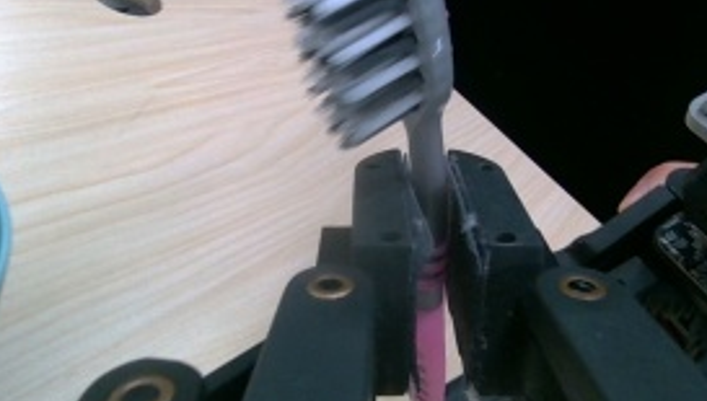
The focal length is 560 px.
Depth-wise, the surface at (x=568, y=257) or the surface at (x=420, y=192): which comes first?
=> The surface at (x=420, y=192)
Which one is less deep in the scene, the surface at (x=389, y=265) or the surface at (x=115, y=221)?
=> The surface at (x=389, y=265)
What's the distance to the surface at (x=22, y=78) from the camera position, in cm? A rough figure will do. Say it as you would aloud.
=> Thirty centimetres
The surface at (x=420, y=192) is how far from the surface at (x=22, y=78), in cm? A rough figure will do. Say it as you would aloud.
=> Twenty-nine centimetres
